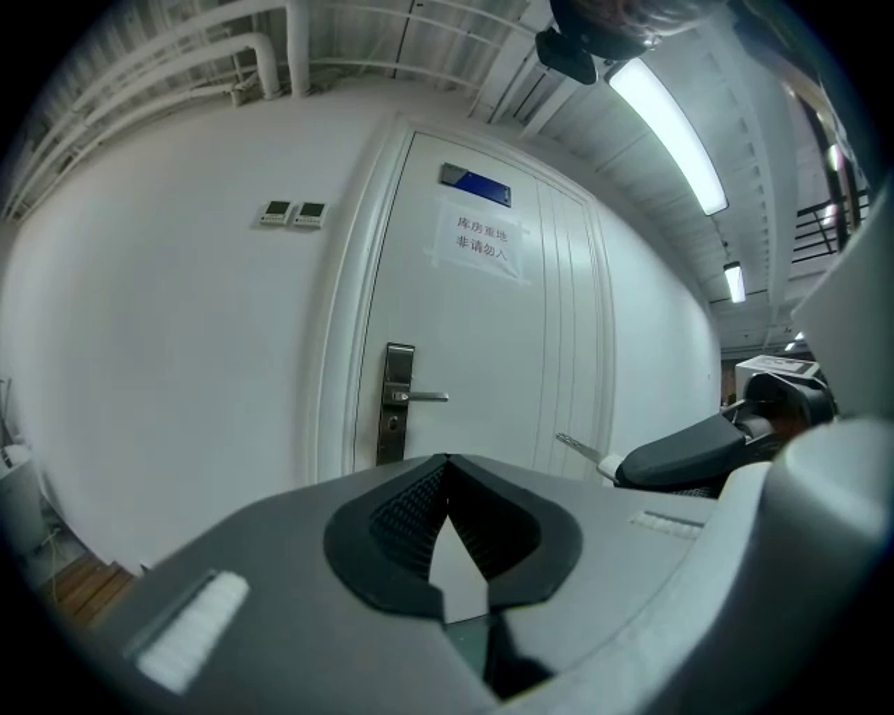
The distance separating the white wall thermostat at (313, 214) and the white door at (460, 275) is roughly 18.1 in.
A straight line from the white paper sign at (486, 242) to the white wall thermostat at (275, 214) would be 25.6 in long.
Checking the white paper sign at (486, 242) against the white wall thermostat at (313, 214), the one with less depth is the white wall thermostat.
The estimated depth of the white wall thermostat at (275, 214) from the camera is 16.9 in.
